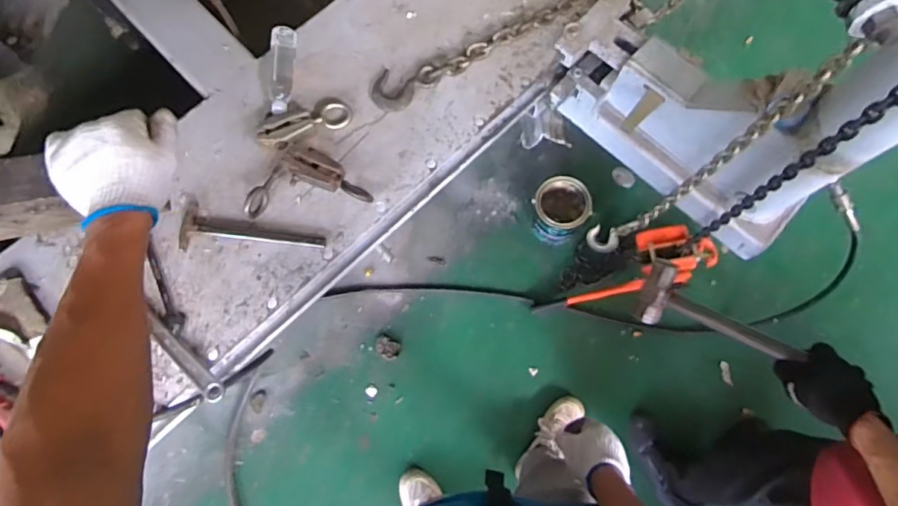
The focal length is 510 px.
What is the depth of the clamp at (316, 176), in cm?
108.3
